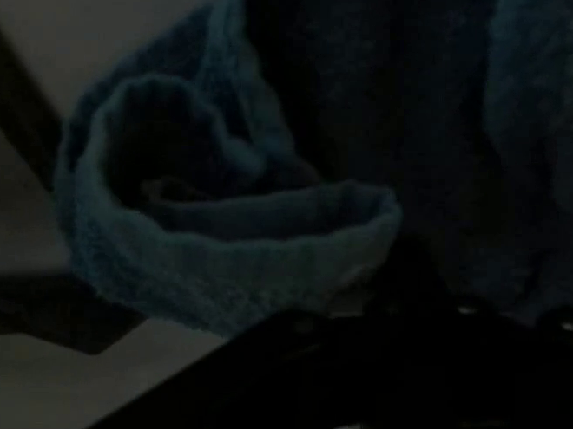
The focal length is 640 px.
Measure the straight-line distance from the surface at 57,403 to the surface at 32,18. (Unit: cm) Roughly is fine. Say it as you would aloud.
Twenty-two centimetres.
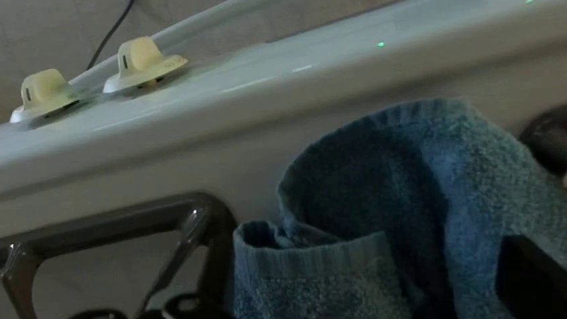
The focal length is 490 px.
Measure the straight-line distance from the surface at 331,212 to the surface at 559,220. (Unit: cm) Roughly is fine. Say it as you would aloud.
Nine centimetres.
